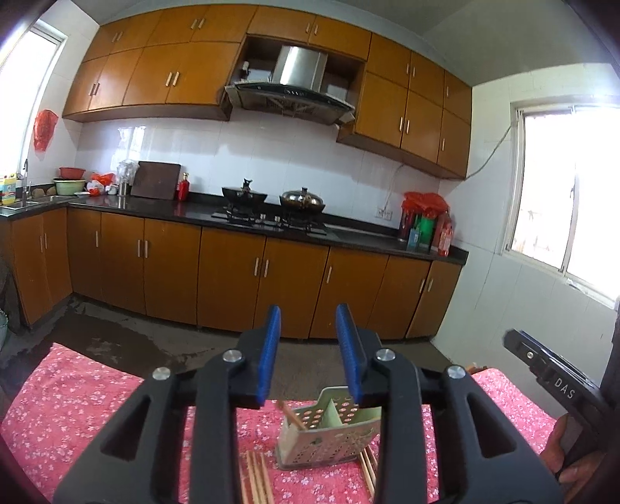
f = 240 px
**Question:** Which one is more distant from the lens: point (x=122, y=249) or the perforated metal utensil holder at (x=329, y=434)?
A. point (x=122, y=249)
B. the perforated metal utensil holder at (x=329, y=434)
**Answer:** A. point (x=122, y=249)

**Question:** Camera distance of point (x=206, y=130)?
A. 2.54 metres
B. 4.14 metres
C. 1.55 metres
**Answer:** C. 1.55 metres

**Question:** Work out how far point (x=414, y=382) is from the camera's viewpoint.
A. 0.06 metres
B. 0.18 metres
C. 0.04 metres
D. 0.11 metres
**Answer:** A. 0.06 metres

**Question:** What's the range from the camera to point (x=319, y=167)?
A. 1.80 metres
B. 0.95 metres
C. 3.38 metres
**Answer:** A. 1.80 metres

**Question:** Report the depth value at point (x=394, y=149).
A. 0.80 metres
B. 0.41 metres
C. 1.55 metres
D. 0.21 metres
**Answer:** C. 1.55 metres

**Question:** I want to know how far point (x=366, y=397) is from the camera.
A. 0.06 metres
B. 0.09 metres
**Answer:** A. 0.06 metres

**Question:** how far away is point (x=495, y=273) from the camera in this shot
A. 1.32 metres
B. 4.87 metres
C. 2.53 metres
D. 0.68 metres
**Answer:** A. 1.32 metres

